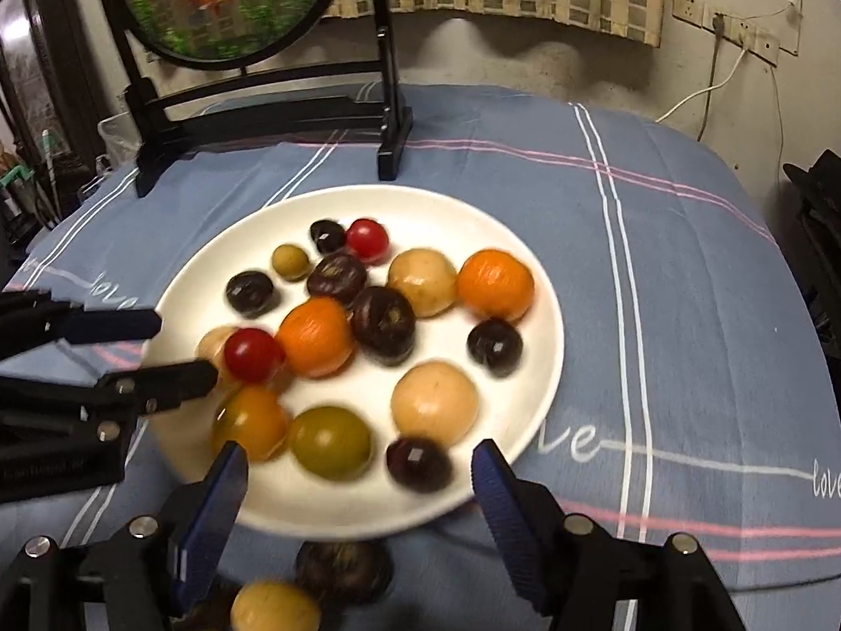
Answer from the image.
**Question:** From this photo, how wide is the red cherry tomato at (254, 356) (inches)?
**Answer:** About 1.2 inches.

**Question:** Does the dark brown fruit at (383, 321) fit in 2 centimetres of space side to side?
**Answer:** No.

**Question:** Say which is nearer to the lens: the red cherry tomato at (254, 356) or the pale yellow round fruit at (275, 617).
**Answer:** The pale yellow round fruit.

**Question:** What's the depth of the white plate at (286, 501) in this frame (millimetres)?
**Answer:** About 182 millimetres.

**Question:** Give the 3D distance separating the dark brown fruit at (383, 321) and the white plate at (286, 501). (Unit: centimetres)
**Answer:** About 10.7 centimetres.

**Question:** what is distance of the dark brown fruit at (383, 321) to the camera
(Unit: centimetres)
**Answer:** About 21.4 centimetres.

